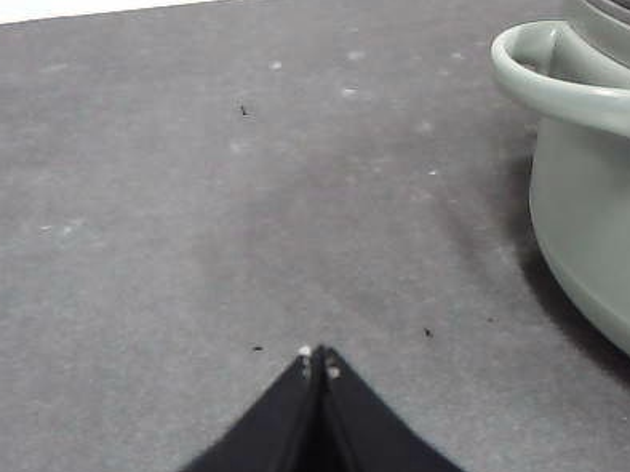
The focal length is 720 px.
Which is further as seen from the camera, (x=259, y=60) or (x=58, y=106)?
(x=259, y=60)

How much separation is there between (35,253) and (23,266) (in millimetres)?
11

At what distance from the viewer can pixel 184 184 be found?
42.5 centimetres

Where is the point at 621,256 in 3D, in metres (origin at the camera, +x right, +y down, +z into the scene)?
(0.102, 0.007, 0.242)

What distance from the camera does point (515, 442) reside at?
0.255 metres

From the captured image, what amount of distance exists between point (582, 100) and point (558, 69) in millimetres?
48

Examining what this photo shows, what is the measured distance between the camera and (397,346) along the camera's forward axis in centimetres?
29.9

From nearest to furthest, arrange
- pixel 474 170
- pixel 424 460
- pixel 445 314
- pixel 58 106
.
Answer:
pixel 424 460, pixel 445 314, pixel 474 170, pixel 58 106

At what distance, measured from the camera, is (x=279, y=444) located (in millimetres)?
94

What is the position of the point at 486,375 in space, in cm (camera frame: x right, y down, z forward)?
(6.7, 5.4, 28.3)

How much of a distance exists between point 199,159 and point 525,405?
0.853 ft

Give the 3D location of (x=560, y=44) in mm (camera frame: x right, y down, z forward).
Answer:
(85, -66, 250)

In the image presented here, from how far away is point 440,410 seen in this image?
270mm

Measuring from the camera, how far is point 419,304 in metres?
0.319

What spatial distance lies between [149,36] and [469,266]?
43.2cm

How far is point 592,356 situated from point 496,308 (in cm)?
4.4

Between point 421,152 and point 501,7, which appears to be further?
point 501,7

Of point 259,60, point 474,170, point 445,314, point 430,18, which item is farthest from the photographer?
point 430,18

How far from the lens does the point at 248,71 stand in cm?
56.6

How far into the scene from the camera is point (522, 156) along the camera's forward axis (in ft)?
1.378

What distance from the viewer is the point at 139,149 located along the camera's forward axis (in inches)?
18.39

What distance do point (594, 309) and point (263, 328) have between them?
13.4cm

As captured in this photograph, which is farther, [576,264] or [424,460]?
[576,264]
